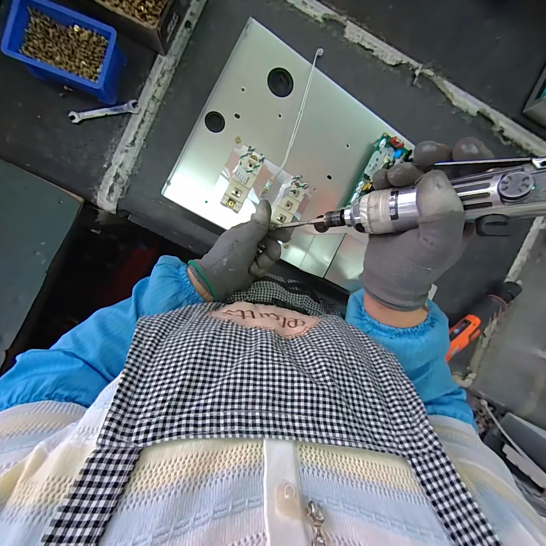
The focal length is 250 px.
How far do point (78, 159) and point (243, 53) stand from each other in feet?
1.124

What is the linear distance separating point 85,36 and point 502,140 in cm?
83.6

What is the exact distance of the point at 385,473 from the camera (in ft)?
0.528

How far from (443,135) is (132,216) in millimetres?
667

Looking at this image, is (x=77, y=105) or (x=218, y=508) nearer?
(x=218, y=508)

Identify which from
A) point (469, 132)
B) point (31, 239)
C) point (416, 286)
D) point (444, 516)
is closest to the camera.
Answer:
point (444, 516)

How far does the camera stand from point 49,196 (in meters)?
0.456

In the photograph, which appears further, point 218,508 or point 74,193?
point 74,193

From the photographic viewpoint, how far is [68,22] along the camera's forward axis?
417 millimetres

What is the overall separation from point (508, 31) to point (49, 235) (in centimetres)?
103.6

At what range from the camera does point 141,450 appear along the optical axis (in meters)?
0.140

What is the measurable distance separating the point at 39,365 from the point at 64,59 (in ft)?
1.642

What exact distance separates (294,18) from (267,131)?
268 mm

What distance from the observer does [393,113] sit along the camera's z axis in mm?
528

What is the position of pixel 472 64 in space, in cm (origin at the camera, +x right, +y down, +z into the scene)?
(43.1, -45.1, 54.8)

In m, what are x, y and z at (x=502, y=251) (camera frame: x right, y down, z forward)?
(0.522, -0.048, 0.577)

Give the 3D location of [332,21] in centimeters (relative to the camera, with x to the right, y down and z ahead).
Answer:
(11.7, -49.6, 49.9)

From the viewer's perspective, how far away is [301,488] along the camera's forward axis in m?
0.145

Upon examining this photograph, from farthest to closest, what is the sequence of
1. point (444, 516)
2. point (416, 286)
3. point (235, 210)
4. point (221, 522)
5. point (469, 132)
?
point (469, 132)
point (235, 210)
point (416, 286)
point (444, 516)
point (221, 522)

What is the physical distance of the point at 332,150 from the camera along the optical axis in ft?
1.495

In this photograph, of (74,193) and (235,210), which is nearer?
(235,210)

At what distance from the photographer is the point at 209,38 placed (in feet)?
1.580

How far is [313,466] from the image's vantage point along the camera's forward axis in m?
0.157
